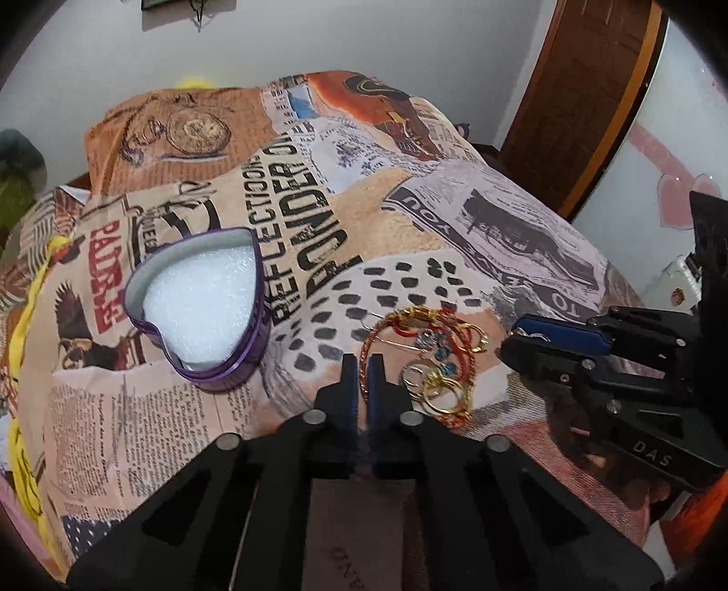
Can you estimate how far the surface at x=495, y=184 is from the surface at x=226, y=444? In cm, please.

approx. 36.8 centimeters

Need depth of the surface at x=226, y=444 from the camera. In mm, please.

approx. 64 millimeters

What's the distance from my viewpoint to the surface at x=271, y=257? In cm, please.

approx. 20.1 centimeters

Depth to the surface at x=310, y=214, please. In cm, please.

approx. 22.7 centimeters

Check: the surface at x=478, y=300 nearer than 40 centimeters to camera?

yes

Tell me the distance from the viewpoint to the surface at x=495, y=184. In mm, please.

approx. 309 millimeters

